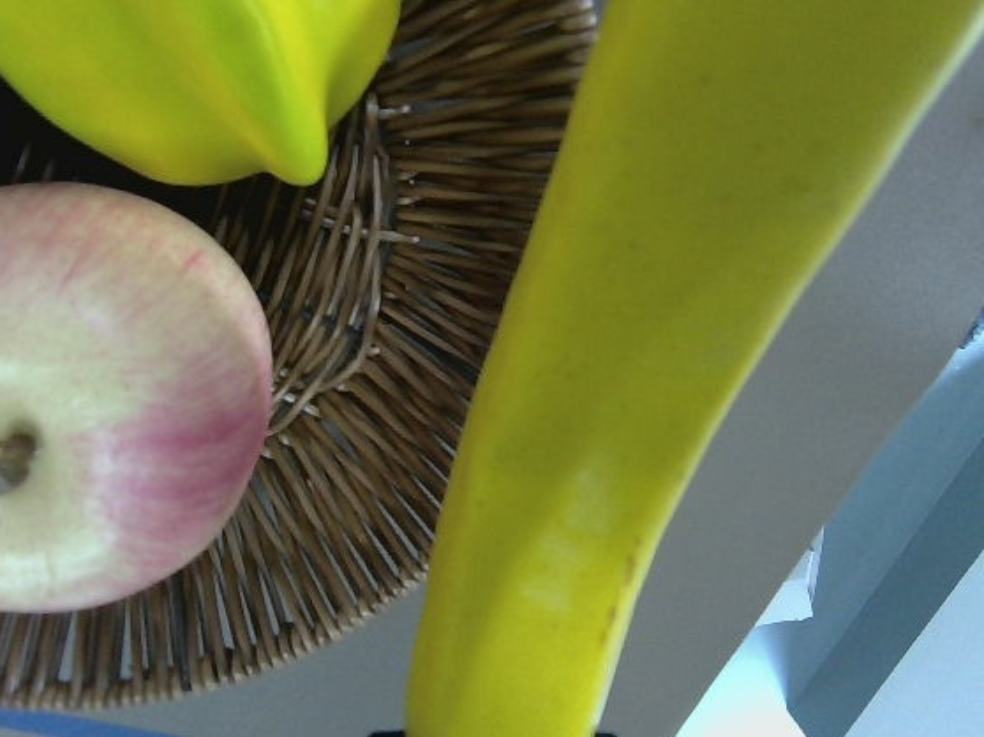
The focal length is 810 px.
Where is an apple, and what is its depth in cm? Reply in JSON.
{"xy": [50, 392], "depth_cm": 13.4}
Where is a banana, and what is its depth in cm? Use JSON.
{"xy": [596, 357], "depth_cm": 10.7}
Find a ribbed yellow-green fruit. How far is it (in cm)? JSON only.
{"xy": [173, 22], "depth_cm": 11.6}
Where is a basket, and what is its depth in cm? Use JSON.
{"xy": [422, 288], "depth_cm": 20.0}
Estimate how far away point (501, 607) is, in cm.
12.3
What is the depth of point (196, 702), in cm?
26.6
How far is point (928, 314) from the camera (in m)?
0.244
